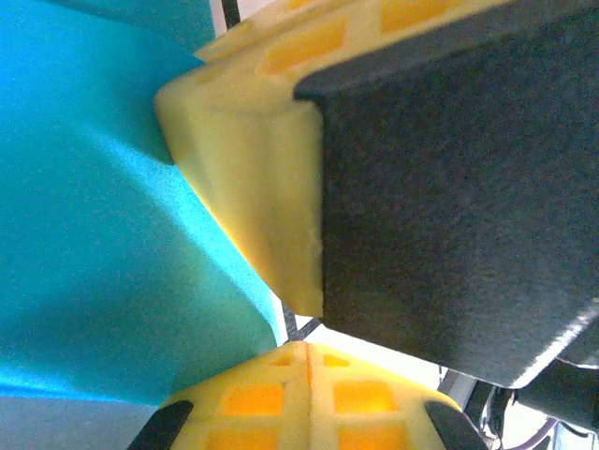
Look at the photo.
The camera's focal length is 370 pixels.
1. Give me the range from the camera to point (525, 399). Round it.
Looks like 30 cm.
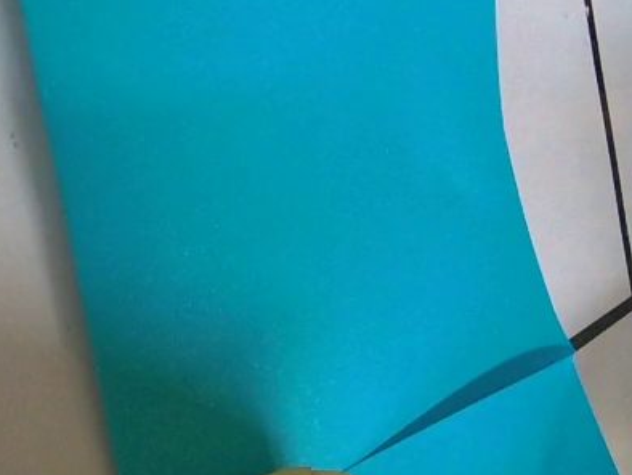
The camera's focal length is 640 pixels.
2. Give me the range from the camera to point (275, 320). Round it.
Looks like 9 cm.
